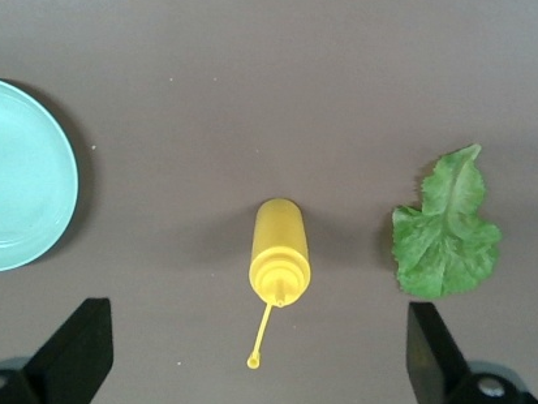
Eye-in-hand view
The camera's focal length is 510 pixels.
Query: To line up the gripper with the leaf @ x=443, y=244, which way, left or right, should the gripper be moved in the camera's view?
Result: right
Query: Sweeping the leaf @ x=443, y=244 closer to the yellow squeeze bottle @ x=278, y=271: fingers go on which side of the leaf @ x=443, y=244, right or left, in the camera view?
Result: right
